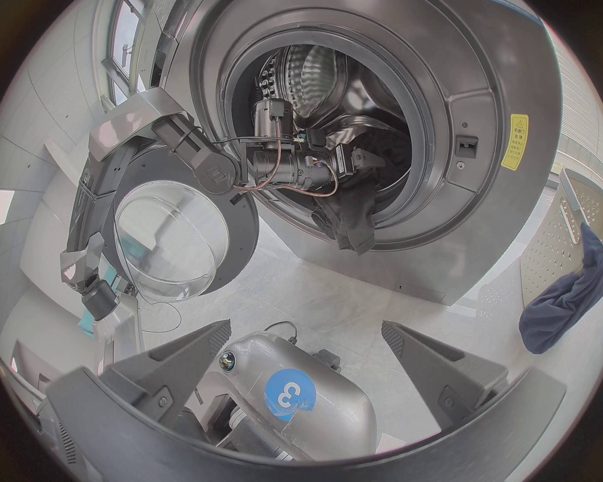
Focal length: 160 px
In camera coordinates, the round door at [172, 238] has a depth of 332 mm.
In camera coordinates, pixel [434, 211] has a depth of 174 mm.
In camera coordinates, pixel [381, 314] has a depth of 445 mm.
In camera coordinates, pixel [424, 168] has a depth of 139 mm.
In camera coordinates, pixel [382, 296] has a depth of 474 mm.
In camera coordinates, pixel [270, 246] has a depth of 848 mm.
